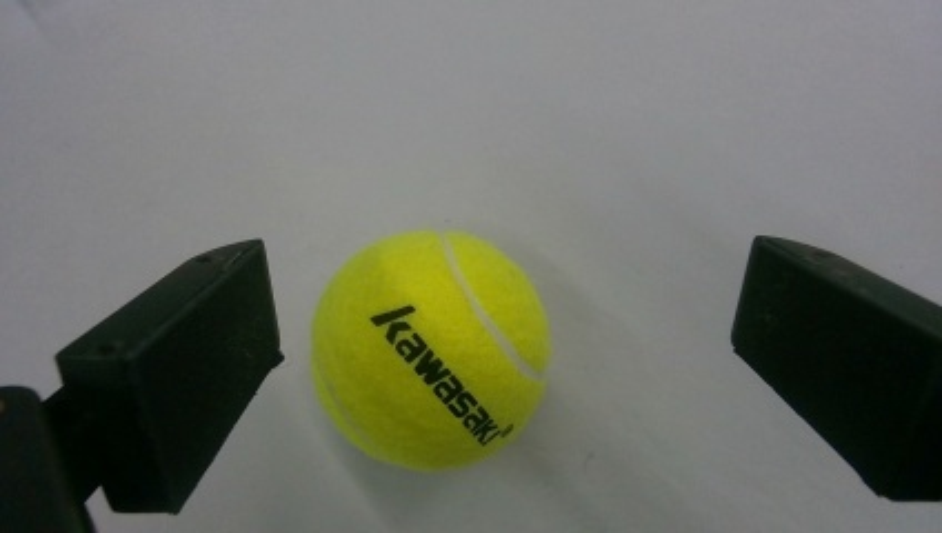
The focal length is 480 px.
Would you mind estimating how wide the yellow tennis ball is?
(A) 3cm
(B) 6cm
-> B
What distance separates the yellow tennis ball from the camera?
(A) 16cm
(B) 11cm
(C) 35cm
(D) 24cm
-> B
